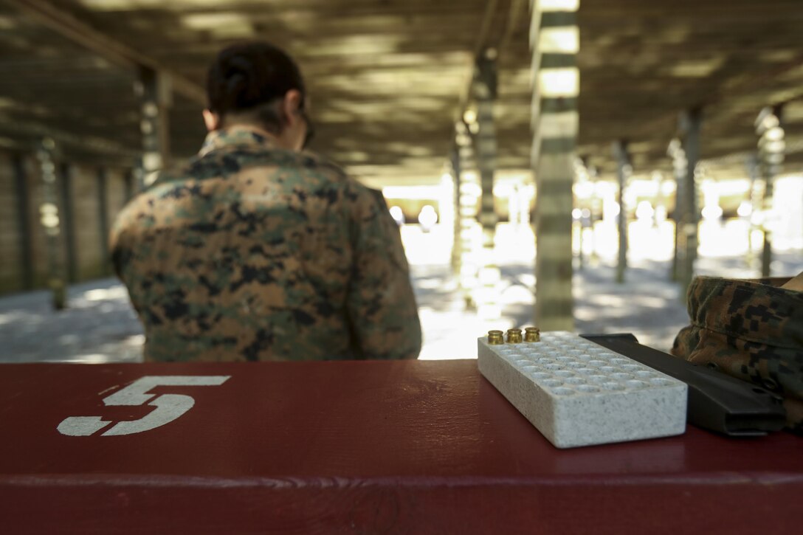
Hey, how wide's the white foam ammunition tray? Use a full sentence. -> The true width of the white foam ammunition tray is 5.4 centimeters.
